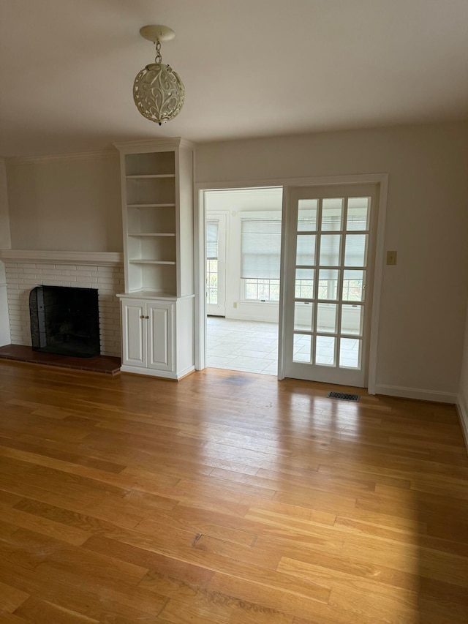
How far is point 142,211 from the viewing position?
4.83 m

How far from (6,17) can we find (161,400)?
9.75 ft

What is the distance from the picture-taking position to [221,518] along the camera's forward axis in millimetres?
2275

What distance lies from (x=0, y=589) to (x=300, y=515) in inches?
56.9

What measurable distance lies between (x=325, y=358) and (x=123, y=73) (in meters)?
3.07

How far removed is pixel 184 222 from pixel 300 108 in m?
1.72

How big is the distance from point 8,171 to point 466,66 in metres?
5.18

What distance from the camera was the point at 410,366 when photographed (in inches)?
156

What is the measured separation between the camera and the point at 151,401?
3.93m

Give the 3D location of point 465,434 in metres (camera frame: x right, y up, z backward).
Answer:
(1.73, -0.91, -3.17)

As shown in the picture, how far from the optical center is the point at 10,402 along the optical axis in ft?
12.7

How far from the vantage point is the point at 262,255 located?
26.0 ft

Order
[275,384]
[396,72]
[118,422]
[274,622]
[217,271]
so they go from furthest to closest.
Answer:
[217,271]
[275,384]
[118,422]
[396,72]
[274,622]

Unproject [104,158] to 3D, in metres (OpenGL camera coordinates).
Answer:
(-1.48, 1.76, -4.88)

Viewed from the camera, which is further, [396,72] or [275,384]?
[275,384]

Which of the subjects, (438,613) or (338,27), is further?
(338,27)

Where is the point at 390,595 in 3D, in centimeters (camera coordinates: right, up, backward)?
(65, -119, -178)

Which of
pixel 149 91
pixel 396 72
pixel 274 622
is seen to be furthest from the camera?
pixel 396 72

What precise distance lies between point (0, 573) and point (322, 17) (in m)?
2.89

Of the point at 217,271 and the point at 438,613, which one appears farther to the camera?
the point at 217,271

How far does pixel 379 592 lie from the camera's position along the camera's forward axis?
1.80 m

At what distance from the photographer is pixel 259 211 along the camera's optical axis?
7.82 metres

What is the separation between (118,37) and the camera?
7.10 ft
